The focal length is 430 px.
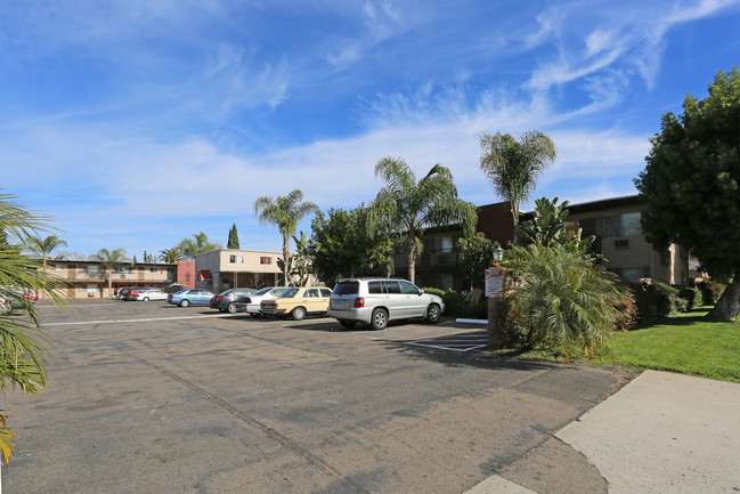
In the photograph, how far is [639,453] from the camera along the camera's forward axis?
14.1 feet

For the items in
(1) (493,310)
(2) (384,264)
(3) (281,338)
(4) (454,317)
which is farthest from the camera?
(2) (384,264)

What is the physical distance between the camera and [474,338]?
12.4 m

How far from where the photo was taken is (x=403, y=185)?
875 inches

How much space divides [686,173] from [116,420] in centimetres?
1674

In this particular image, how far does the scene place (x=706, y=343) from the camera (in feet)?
33.6

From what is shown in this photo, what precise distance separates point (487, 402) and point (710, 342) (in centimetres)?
794

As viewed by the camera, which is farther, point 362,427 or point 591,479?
point 362,427

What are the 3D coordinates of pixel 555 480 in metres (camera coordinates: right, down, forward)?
(1.63, 2.05, 3.77)

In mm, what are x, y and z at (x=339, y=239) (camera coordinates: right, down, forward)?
(-1838, -476, 25703)

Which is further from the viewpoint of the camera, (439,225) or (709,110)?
(439,225)

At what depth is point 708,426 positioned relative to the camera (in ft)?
16.5

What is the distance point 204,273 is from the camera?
5369 centimetres

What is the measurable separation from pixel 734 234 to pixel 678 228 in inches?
82.4

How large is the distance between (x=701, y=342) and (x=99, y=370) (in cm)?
1348

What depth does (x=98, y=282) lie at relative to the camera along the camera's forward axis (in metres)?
61.4

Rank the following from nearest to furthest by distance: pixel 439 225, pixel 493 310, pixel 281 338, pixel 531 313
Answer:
pixel 531 313 → pixel 493 310 → pixel 281 338 → pixel 439 225

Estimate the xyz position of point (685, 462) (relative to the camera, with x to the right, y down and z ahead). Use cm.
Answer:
(299, 204, 407)

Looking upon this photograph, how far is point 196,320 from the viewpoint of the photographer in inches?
821

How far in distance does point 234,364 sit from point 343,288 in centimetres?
672

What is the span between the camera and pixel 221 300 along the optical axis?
26.1m

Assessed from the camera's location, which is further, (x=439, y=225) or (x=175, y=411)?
(x=439, y=225)

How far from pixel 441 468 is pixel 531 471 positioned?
0.82 metres
